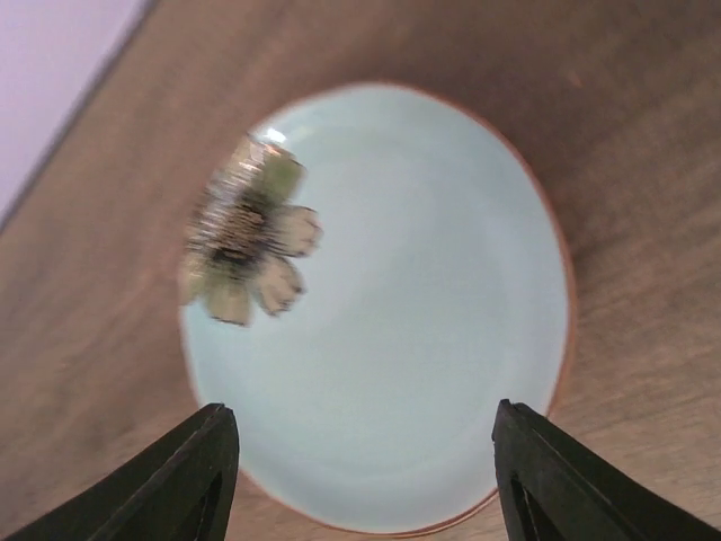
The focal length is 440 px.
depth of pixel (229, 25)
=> Its depth is about 277 mm.
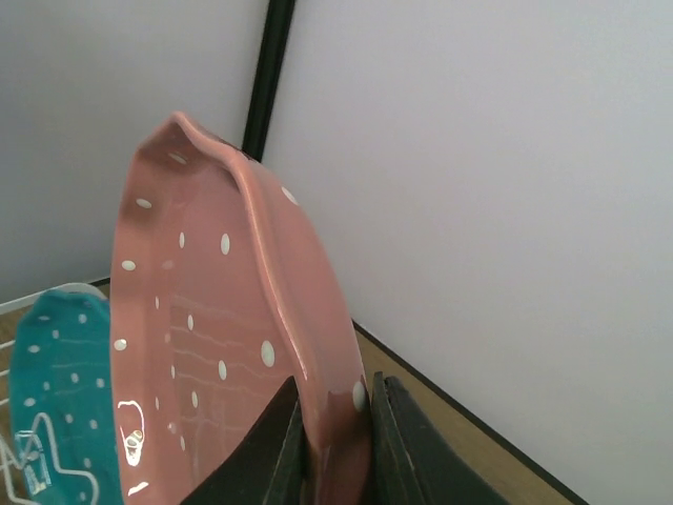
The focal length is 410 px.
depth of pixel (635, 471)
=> Its depth is about 453 mm.
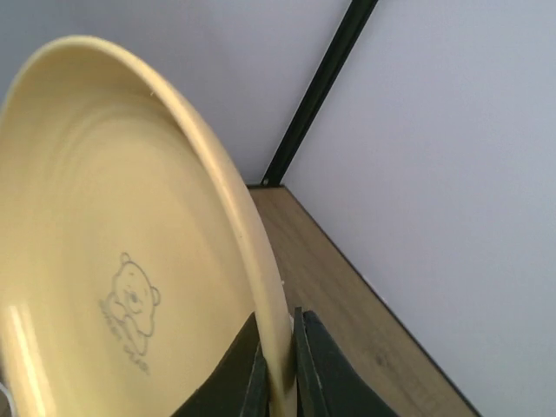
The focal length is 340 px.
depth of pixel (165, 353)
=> Its depth is about 144 mm.
